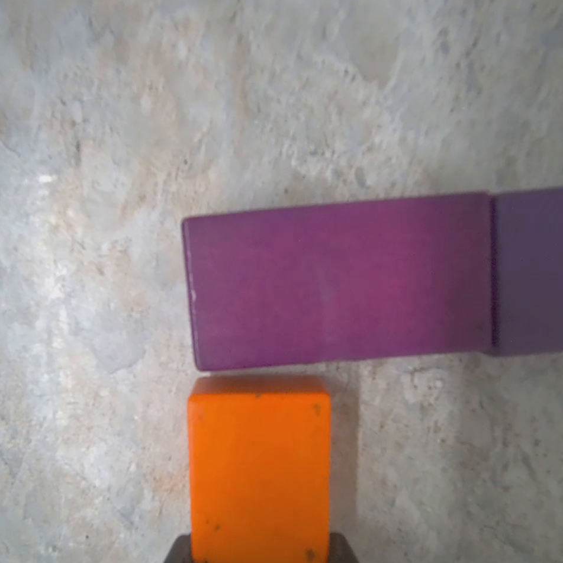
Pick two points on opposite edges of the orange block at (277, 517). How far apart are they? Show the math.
True size ≈ 2.8 cm
Endpoints: (191, 517), (329, 517)
Size in pixels = 329 - 191 = 138 px
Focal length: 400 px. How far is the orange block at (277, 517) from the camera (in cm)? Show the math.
Distance from the camera = focal length · true size / size in pixels = 400 · 2.8 / 138 = 8.1 cm
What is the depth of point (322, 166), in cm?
9.4
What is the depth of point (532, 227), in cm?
7.9
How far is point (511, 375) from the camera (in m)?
0.099
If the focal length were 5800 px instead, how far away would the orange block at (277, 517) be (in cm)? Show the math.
Distance from the camera = focal length · true size / size in pixels = 5800 · 2.8 / 138 = 117.7 cm
